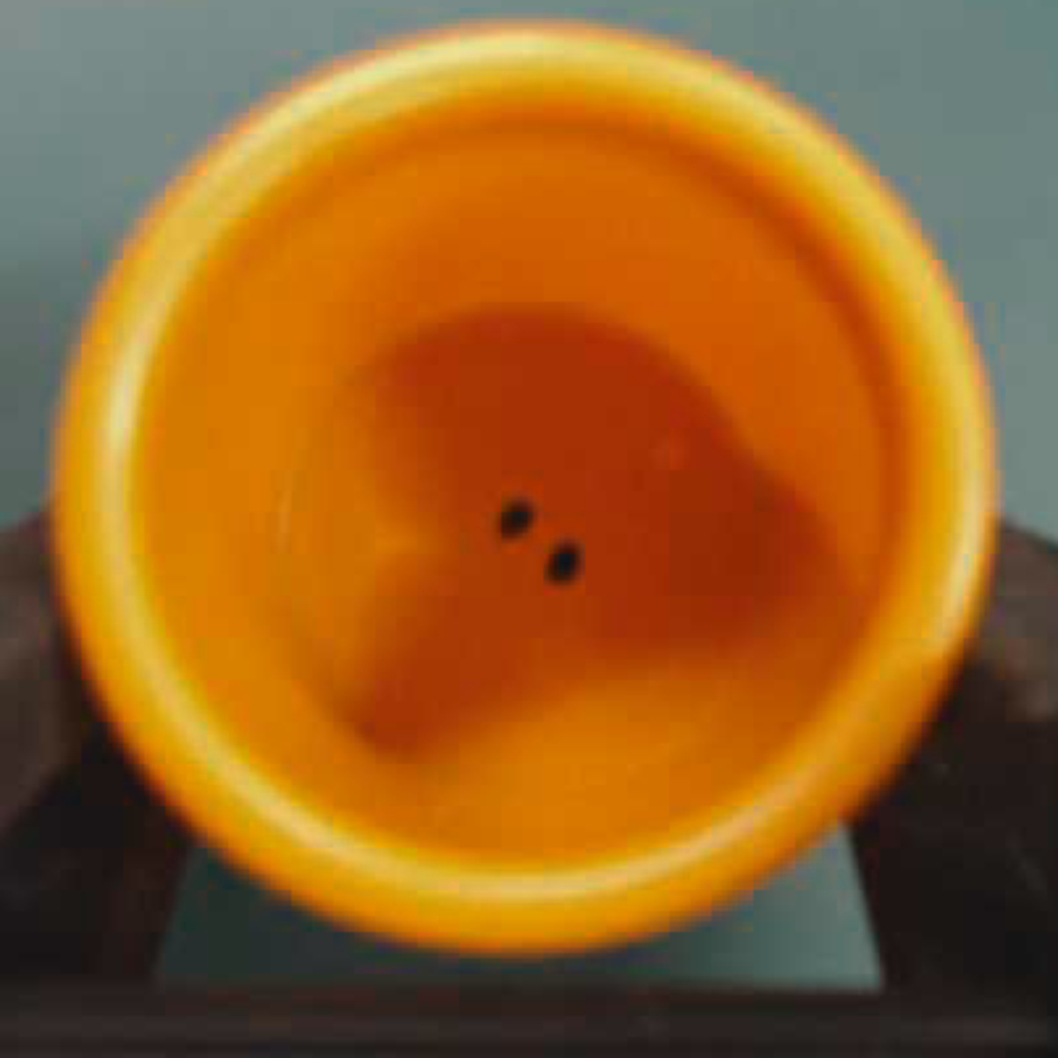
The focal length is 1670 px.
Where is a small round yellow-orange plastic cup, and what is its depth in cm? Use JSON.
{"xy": [529, 486], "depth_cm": 15.1}
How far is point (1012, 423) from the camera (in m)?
0.153
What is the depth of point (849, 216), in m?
0.105
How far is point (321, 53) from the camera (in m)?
0.150
